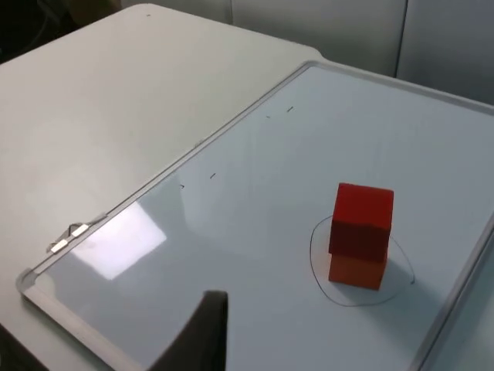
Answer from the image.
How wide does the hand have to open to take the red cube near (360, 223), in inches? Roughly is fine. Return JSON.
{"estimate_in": 2}
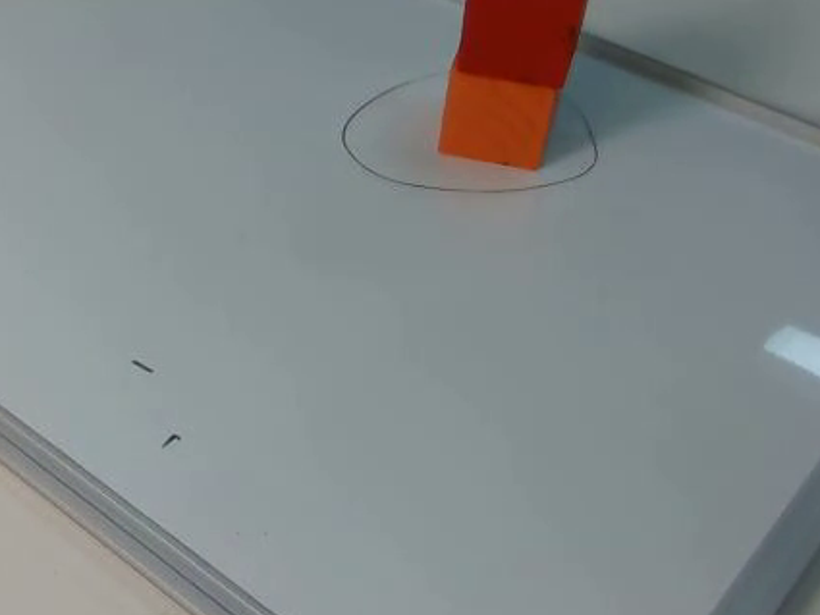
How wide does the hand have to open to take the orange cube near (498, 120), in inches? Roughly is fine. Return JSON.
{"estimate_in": 2}
